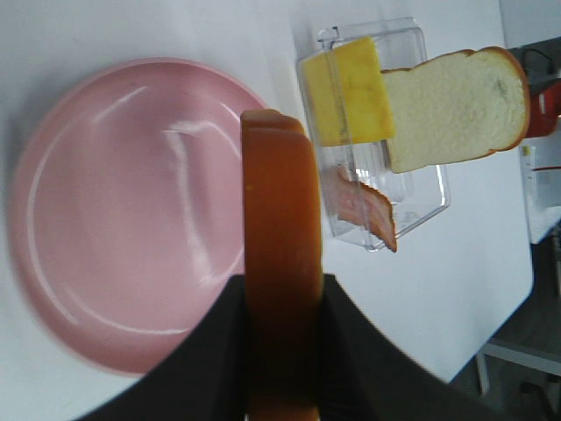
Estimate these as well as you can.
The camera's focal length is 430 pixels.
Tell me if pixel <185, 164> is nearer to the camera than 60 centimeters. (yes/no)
yes

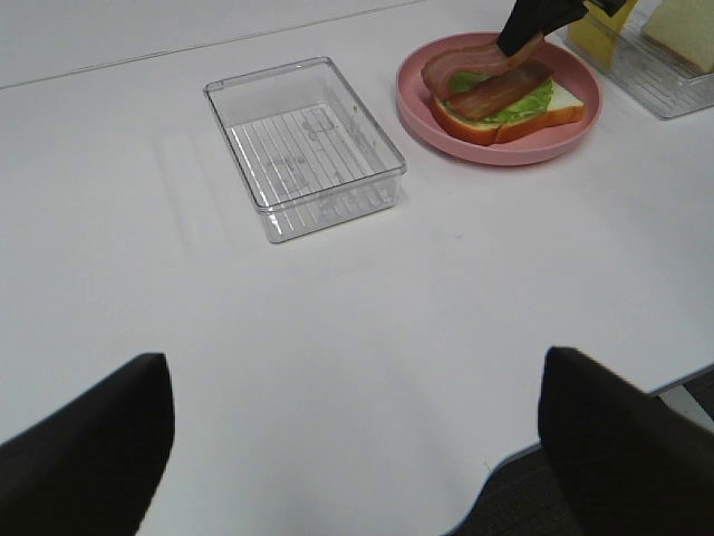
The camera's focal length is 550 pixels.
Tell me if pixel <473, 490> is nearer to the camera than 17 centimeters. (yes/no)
no

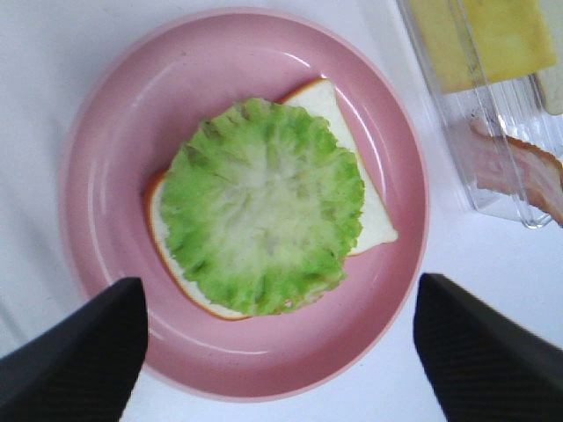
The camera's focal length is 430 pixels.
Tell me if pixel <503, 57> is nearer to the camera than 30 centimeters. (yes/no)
yes

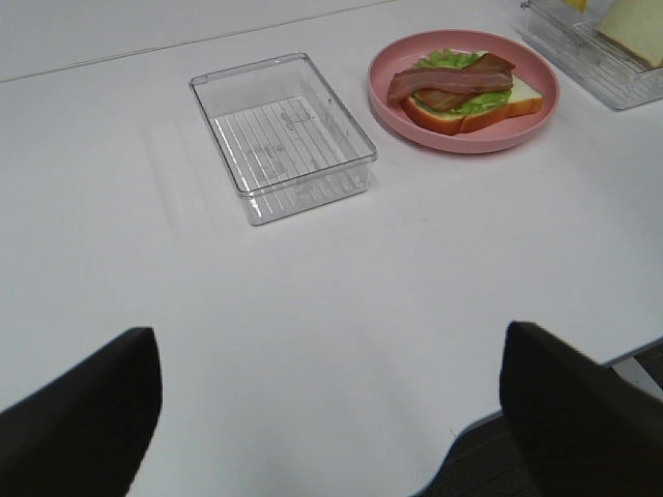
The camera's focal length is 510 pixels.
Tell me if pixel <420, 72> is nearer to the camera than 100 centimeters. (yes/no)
yes

